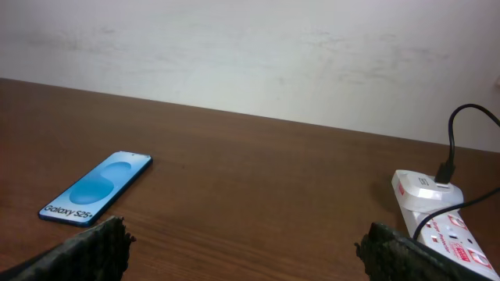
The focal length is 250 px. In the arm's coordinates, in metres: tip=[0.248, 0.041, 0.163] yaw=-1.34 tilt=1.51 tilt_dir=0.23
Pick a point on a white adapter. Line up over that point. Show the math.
White adapter: pixel (424, 197)
Spot straight below the gripper: below the picture
Gap right in the picture ~ 0.226 m
Gap up in the picture ~ 0.180 m
Picture right, in the arm's axes = (cos(yaw), sin(yaw)) = (cos(-1.34), sin(-1.34)) = (0.229, -0.973)
Picture up, in the arm's axes = (-sin(yaw), cos(yaw)) = (0.973, 0.229)
Move = gap right * picture right + gap up * picture up = 0.226 * (0.229, -0.973) + 0.180 * (0.973, 0.229) = (0.227, -0.179) m
New position = tip + move = (0.248, 0.041) + (0.227, -0.179) = (0.475, -0.138) m
Distance to move = sqrt(0.227**2 + (-0.179)**2) = 0.289 m
Lined up to begin with (within 0.02 m)? 0.289 >= 0.02, so no
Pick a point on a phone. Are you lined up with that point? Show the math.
Phone: pixel (79, 206)
Spot straight below the gripper: below the picture
Gap right in the picture ~ -0.214 m
Gap up in the picture ~ 0.180 m
Picture right, in the arm's axes = (cos(yaw), sin(yaw)) = (cos(-1.34), sin(-1.34)) = (0.229, -0.973)
Picture up, in the arm's axes = (-sin(yaw), cos(yaw)) = (0.973, 0.229)
Move = gap right * picture right + gap up * picture up = -0.214 * (0.229, -0.973) + 0.180 * (0.973, 0.229) = (0.126, 0.249) m
New position = tip + move = (0.248, 0.041) + (0.126, 0.249) = (0.374, 0.290) m
Distance to move = sqrt(0.126**2 + 0.249**2) = 0.279 m
Lined up (within 0.02 m)? 0.279 >= 0.02, so no
